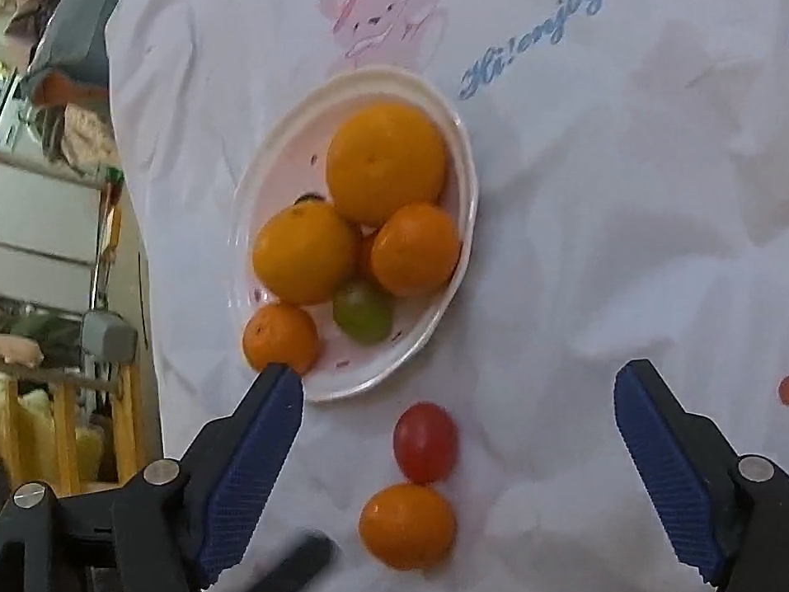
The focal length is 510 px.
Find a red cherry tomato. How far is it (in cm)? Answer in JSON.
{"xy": [426, 441], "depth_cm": 21.7}
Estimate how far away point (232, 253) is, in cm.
33.2
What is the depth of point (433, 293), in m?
0.241
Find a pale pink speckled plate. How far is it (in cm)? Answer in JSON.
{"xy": [457, 190], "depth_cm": 25.1}
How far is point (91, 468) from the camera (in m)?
1.318
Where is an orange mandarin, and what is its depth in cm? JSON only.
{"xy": [406, 525], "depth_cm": 19.4}
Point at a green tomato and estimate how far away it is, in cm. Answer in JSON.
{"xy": [362, 311], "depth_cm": 25.7}
